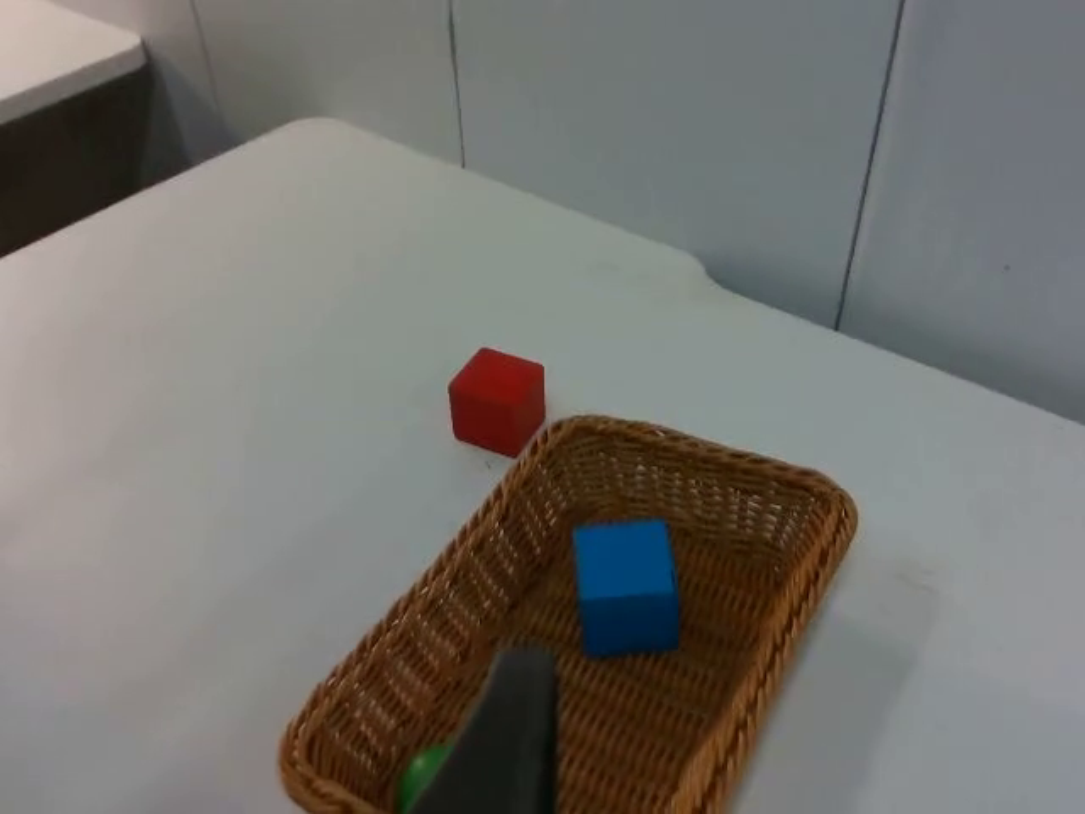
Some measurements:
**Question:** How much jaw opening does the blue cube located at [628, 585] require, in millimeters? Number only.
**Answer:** 49

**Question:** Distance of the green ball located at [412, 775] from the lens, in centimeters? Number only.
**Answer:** 46.5

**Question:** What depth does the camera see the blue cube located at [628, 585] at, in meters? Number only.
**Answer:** 0.523

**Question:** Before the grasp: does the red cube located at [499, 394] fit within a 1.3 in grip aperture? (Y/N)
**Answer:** N

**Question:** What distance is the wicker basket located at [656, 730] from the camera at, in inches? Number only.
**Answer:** 20.5

